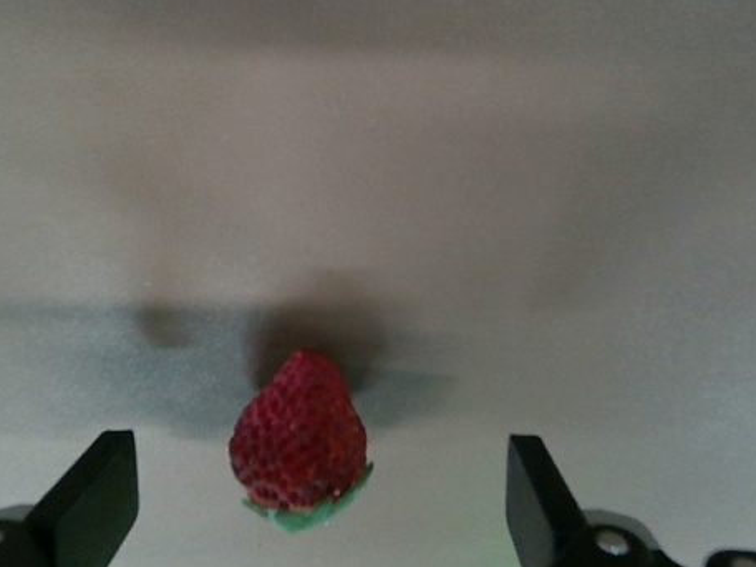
tip-to-strawberry offset:
left: 0.4 cm, then up: 1.6 cm, then back: 3.0 cm
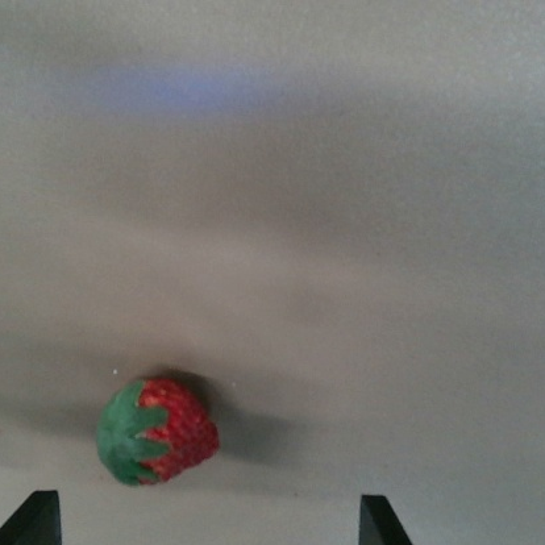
tip-to-strawberry offset:
left: 1.5 cm, then up: 3.0 cm, then back: 1.8 cm
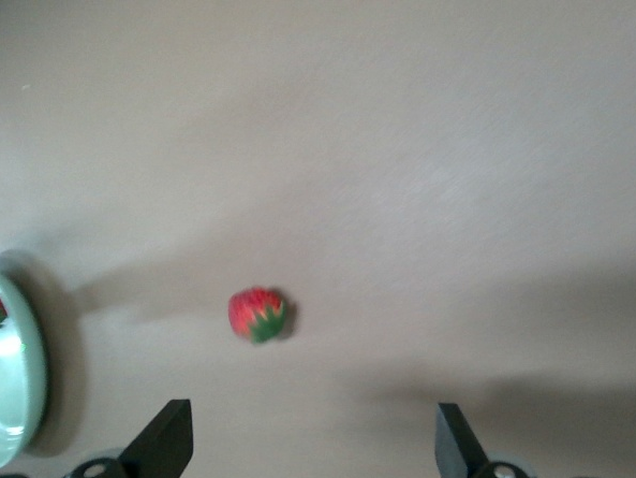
tip-to-strawberry at pixel (257, 312) offset:
left: 4.1 cm, then up: 1.8 cm, then forward: 9.0 cm
